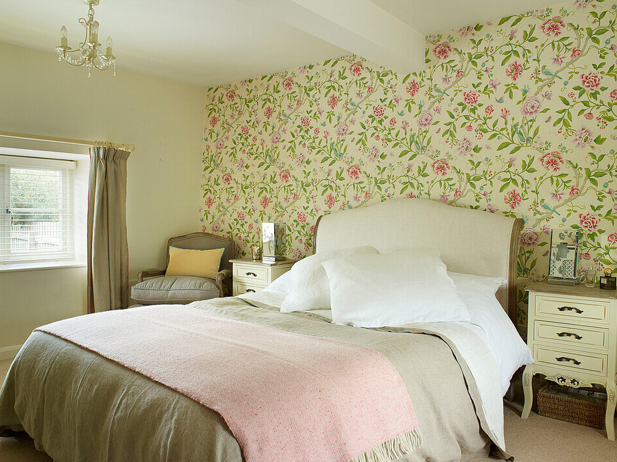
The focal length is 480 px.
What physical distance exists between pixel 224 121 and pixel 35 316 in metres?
2.54

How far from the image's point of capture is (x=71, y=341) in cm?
220

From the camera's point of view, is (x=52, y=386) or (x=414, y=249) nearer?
(x=52, y=386)

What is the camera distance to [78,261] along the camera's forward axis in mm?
4421

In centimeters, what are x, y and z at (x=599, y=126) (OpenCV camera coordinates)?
(175, -63, 288)

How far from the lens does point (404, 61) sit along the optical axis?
3323 millimetres

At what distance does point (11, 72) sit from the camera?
375cm

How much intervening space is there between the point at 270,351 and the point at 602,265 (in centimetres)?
216

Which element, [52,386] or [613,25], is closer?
[52,386]

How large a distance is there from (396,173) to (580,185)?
1.25m

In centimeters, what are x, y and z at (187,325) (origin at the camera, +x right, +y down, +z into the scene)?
(-60, 47, 236)

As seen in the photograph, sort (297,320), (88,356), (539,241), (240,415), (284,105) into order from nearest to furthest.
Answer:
(240,415)
(88,356)
(297,320)
(539,241)
(284,105)

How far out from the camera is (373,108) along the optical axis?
3820 millimetres

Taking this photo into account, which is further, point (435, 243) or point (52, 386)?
point (435, 243)

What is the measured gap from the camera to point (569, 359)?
105 inches

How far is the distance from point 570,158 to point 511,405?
62.2 inches

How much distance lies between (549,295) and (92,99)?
393 cm

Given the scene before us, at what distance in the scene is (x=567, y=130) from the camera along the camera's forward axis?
2.98 m

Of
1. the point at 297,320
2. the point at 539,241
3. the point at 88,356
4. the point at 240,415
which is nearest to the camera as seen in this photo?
the point at 240,415

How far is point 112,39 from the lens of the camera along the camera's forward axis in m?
3.60

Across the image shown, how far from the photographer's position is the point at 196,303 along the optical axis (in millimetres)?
2962

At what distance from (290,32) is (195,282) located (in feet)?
7.12

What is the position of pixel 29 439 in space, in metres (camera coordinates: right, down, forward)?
(-1.47, 1.10, 2.49)
